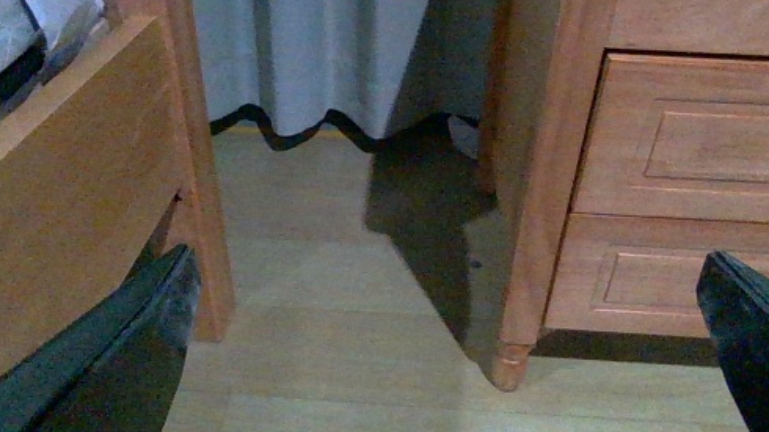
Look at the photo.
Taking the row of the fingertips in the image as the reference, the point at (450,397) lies below it.
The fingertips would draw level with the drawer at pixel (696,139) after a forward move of 330mm.
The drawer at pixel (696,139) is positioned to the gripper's right.
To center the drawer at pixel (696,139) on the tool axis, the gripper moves 222mm right and 164mm down.
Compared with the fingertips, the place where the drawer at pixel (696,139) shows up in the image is higher.
